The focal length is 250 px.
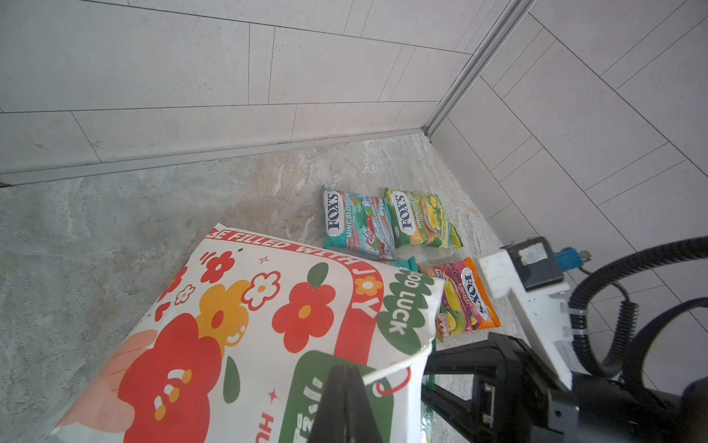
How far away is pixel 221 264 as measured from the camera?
211mm

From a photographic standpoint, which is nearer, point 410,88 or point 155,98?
point 155,98

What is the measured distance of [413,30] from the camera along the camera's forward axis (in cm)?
47.6

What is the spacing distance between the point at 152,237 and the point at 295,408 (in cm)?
35.2

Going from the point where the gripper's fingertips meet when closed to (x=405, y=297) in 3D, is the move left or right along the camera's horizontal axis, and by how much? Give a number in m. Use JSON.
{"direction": "right", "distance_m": 0.038}

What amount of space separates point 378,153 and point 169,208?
0.465 meters

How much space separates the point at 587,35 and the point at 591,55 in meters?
0.037

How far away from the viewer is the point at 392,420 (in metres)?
0.115

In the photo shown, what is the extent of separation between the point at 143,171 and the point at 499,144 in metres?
0.821

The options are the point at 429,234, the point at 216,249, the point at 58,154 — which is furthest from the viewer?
the point at 429,234

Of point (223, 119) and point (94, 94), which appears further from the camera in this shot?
point (223, 119)

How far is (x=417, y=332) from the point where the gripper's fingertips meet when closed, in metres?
0.057

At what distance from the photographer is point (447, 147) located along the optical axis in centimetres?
81.2

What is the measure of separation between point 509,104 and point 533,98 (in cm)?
5.4

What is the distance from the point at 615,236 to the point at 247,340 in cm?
75.1

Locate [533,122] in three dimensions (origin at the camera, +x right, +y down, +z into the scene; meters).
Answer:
(0.467, -0.259, 0.607)

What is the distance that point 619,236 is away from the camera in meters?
0.526

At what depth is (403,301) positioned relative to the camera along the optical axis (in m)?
0.149

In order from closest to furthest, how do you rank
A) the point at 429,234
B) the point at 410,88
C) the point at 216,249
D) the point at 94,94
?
the point at 216,249 → the point at 94,94 → the point at 429,234 → the point at 410,88

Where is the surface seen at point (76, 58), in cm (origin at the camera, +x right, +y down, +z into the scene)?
(-31.2, -19.5, 29.0)

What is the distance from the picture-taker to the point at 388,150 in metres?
0.651

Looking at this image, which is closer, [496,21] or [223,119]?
[223,119]

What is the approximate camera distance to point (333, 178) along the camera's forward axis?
536 millimetres

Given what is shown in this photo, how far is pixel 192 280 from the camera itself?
20.6 cm

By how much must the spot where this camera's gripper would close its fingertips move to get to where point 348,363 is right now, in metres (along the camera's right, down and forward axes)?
(0.003, 0.015, 0.041)

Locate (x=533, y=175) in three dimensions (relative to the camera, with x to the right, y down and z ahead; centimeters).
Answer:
(49.0, -14.4, 63.6)

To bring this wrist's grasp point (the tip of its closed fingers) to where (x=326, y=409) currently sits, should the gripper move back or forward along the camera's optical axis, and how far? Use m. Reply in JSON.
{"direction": "back", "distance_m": 0.022}
